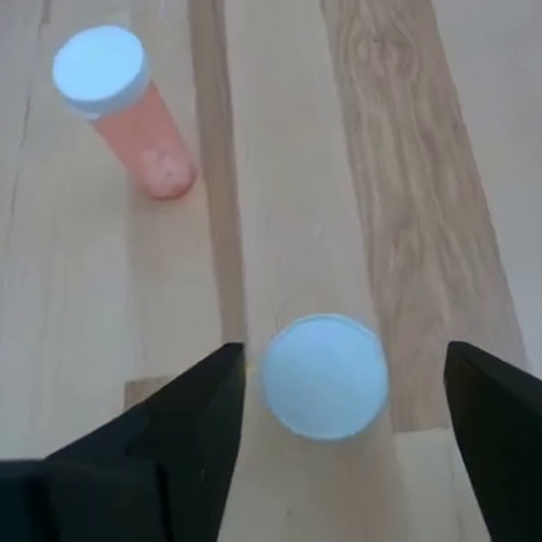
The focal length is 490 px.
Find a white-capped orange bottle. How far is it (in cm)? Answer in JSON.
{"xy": [100, 66], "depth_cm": 13.3}
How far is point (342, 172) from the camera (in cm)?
18.5
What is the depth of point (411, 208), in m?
0.177
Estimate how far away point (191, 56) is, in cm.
21.1
